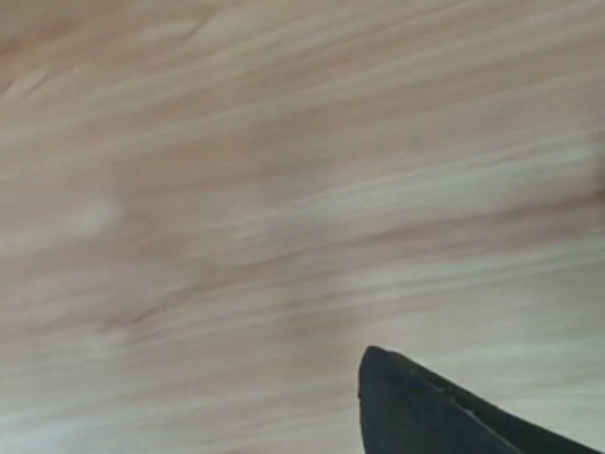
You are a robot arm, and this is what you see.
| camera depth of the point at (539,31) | 336 mm |
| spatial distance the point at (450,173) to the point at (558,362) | 80 mm |
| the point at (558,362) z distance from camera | 322 mm |
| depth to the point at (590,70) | 334 mm |
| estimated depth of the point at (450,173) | 330 mm |
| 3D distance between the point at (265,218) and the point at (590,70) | 130 mm |
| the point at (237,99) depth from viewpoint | 334 mm |
